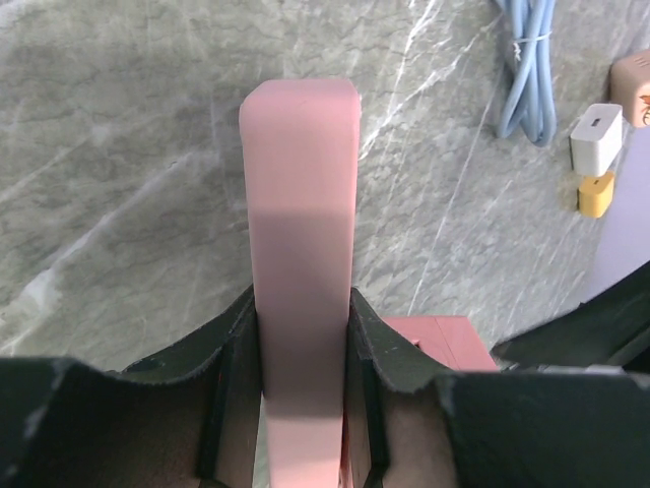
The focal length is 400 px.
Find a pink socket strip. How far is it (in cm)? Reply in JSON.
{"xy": [299, 124], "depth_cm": 9.0}
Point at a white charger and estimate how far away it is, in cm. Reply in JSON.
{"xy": [596, 136], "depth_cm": 40.4}
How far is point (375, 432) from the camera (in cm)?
6.5
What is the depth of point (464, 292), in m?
0.380
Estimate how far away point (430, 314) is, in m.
0.352
